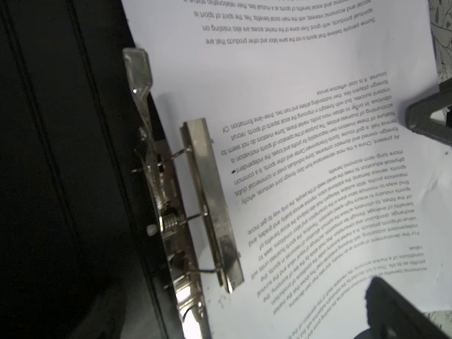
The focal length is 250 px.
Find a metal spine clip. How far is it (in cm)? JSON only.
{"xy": [152, 149], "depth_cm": 10.5}
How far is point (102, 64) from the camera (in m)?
0.100
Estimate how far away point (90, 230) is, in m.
0.095
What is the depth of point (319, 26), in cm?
17.9
